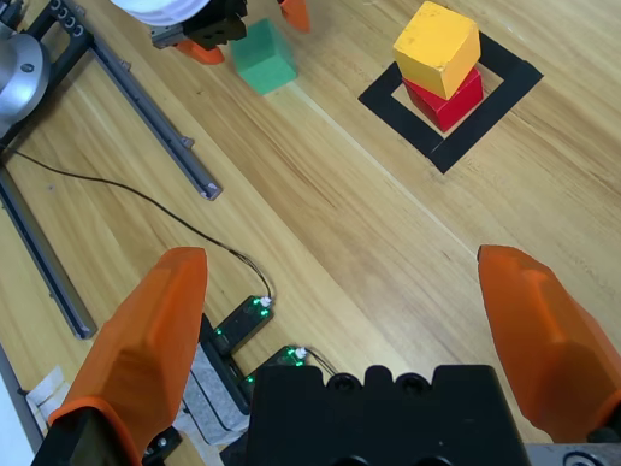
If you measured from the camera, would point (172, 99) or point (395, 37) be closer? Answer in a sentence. In this photo, of point (172, 99) and point (395, 37), the one closer to the camera is point (395, 37).
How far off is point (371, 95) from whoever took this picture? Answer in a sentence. Point (371, 95) sits 39.7 cm from the camera.
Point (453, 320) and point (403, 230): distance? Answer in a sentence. The actual distance between point (453, 320) and point (403, 230) is close to 7.7 cm.
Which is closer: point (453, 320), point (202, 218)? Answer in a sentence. In this photo, of point (453, 320) and point (202, 218), the one closer to the camera is point (453, 320).
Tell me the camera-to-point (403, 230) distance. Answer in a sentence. From the lens, point (403, 230) is about 36.5 cm away.
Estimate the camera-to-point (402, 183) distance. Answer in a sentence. The distance from the camera to point (402, 183) is 37.2 cm.
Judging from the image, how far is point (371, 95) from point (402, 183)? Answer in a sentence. The actual distance between point (371, 95) and point (402, 183) is close to 8.3 cm.
